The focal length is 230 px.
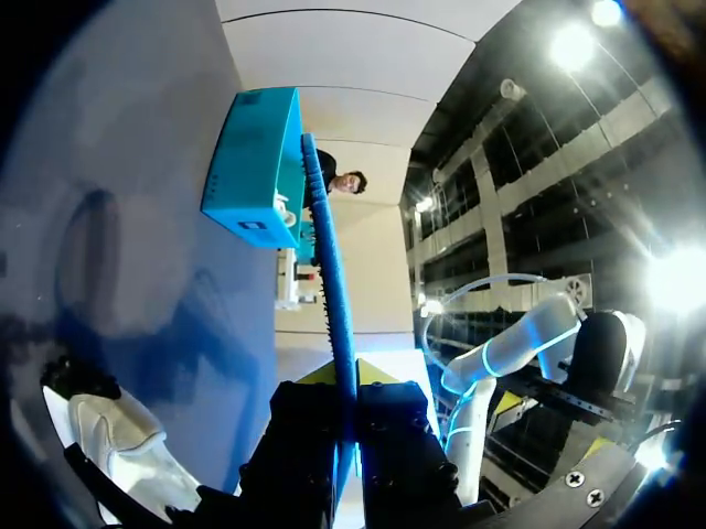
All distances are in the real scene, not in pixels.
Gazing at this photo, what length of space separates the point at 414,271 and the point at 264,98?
6252 millimetres

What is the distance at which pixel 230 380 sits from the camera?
457 millimetres

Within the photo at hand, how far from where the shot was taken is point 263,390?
0.73 metres

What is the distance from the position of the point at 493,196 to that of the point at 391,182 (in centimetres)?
251.8

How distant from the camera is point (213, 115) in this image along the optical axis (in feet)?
1.00

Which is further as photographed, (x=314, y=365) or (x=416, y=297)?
(x=416, y=297)

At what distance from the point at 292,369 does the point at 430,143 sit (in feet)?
19.59

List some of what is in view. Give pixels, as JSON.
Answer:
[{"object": "insole", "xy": [329, 276]}]

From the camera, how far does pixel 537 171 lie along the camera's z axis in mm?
2695

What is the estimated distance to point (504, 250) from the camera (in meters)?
3.56

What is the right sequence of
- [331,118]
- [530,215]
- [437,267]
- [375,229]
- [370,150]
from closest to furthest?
[331,118] → [370,150] → [375,229] → [530,215] → [437,267]

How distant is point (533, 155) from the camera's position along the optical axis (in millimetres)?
2807

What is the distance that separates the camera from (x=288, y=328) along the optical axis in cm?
222.9

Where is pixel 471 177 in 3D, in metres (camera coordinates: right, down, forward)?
(2.780, -2.122, 4.566)

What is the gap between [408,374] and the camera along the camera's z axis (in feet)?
5.71

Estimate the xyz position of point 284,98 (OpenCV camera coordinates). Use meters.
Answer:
(-0.138, -0.354, 0.372)

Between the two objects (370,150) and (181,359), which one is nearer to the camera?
(181,359)

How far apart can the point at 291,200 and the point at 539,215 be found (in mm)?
4126
